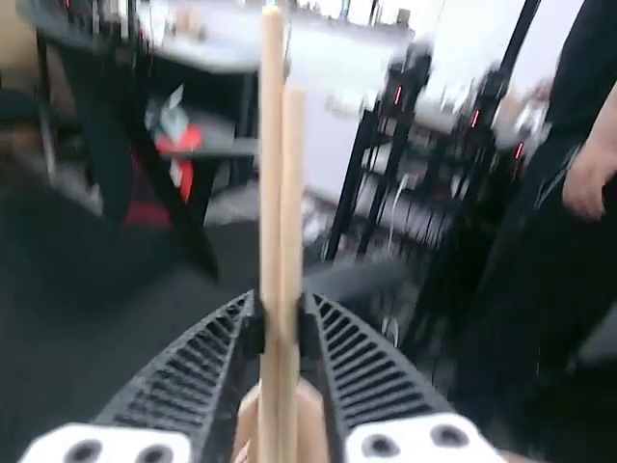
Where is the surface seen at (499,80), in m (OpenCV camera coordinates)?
(0.384, -0.281, 0.857)

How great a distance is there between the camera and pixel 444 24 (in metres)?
1.30

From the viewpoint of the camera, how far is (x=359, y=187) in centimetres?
102.4

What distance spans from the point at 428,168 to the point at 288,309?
34.78 inches

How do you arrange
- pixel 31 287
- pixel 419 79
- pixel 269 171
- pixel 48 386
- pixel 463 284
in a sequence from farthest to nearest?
pixel 463 284, pixel 419 79, pixel 31 287, pixel 48 386, pixel 269 171

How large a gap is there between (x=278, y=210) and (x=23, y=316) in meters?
0.36

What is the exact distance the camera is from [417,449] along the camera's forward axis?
0.243 ft

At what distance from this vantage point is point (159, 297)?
1.417ft

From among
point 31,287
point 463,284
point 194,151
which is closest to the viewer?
point 31,287

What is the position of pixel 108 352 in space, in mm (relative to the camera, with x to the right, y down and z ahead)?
(-163, 107, 369)

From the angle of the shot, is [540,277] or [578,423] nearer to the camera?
[540,277]

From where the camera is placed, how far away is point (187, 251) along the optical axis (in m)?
0.49

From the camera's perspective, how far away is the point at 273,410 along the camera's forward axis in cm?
13.8

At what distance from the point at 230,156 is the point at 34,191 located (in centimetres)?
30.0

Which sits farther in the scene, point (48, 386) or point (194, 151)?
point (194, 151)

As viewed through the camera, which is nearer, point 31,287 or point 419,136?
point 31,287

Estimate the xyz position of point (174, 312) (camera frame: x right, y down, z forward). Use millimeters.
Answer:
(-123, 84, 420)

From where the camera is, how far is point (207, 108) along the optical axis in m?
1.44

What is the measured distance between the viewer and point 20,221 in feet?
1.62

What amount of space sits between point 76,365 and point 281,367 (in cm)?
28.7

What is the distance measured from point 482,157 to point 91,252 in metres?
0.76

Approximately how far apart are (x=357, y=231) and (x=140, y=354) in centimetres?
77.0

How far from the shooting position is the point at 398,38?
141.5cm
